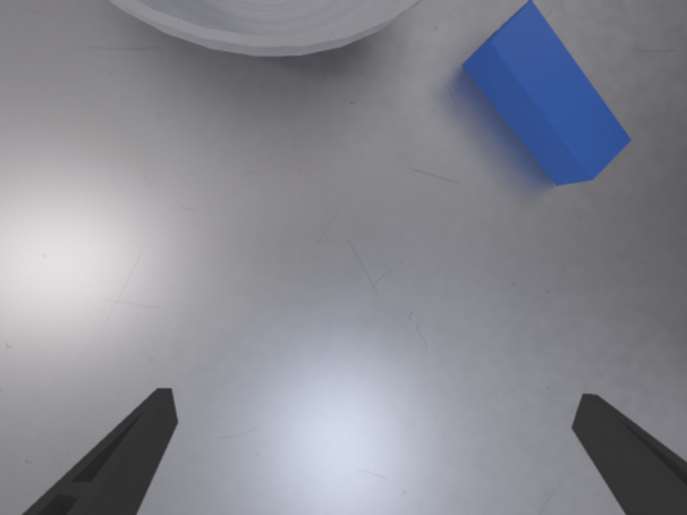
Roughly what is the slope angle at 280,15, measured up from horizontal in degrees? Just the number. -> 36
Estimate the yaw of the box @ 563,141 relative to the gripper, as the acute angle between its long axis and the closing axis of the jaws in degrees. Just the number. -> 45
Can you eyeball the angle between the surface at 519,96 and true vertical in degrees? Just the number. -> 0
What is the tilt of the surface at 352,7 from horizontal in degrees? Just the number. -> 46
